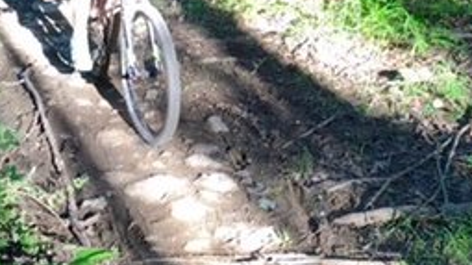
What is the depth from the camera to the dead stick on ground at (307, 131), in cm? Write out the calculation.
Edge pixels: (283, 146), (337, 116)
Real size across the view ~ 39.8 cm
Size in the image = sqrt((337 - 283)**2 + (146 - 116)**2) = 62 px
Focal length ~ 740 px
Depth = focal length * real size / size in the image = 740 * 39.8 / 62 = 475.0 cm
